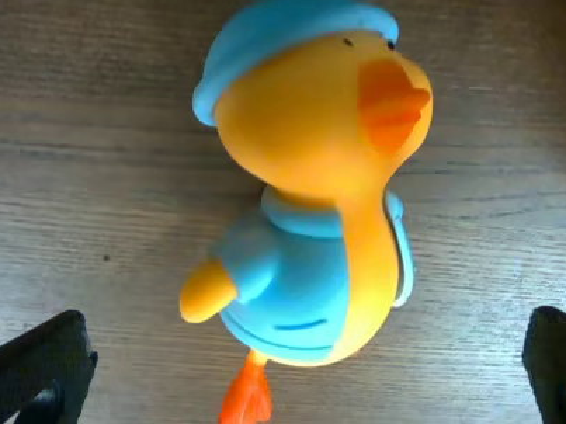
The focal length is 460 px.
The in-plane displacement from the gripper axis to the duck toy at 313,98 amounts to 0.1 cm right and 4.4 cm up.
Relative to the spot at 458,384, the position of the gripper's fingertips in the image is higher.
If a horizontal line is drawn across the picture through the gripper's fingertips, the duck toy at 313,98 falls above it.
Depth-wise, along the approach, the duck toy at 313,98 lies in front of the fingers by 2.2 cm.
